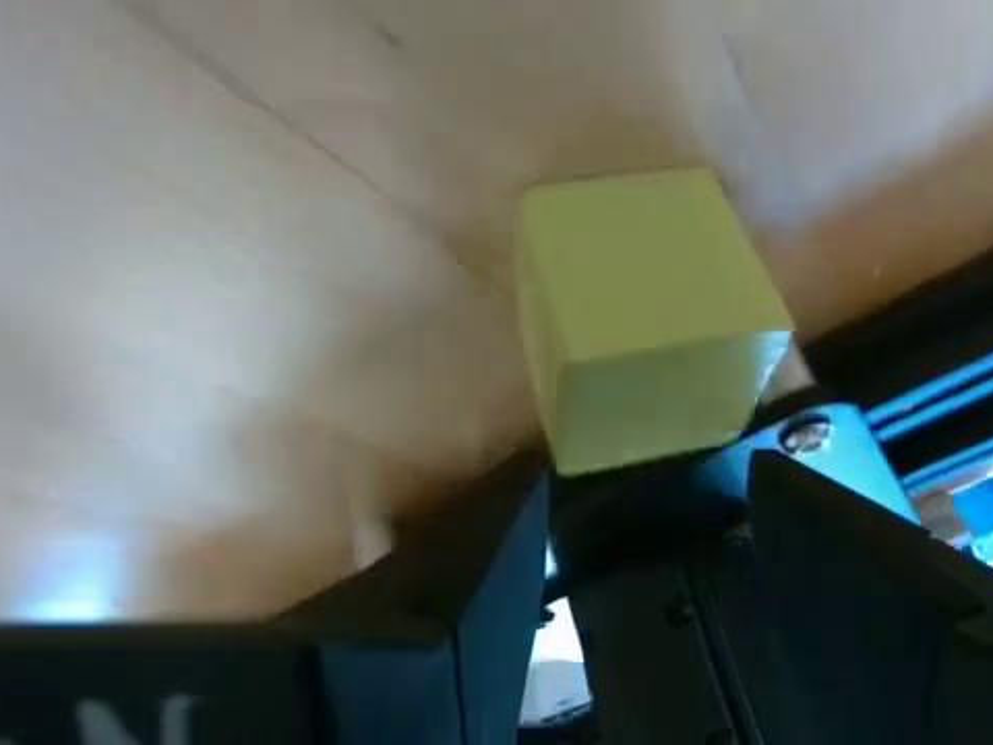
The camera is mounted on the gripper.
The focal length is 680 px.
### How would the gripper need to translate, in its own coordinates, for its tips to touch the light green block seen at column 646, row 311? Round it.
Left by 0 cm, up by 3 cm and back by 2 cm

